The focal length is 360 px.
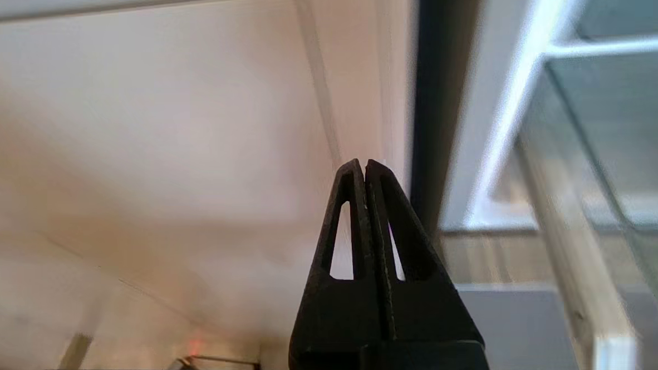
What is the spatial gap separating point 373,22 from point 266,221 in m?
0.290

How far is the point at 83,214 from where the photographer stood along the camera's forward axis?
0.471m

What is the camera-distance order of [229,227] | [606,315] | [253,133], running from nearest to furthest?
[606,315]
[253,133]
[229,227]

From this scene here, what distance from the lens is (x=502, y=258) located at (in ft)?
1.198

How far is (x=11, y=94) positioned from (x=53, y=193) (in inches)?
6.44

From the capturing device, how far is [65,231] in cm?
50.8

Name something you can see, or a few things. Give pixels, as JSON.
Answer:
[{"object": "open fridge", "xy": [533, 121]}]

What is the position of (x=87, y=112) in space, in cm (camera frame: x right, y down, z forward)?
(-21.4, -6.5, 31.8)

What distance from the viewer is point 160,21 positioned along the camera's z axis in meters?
0.244

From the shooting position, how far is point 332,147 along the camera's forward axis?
339 mm

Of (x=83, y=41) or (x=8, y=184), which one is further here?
(x=8, y=184)

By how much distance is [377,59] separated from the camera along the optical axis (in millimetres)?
260

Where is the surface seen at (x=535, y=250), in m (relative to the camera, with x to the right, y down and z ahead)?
(0.212, 0.067, 0.362)

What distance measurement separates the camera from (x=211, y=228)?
47.9 cm

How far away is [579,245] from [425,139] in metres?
0.157

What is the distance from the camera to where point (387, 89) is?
28.2 cm

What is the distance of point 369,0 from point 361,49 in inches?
1.38

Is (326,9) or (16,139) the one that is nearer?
(326,9)
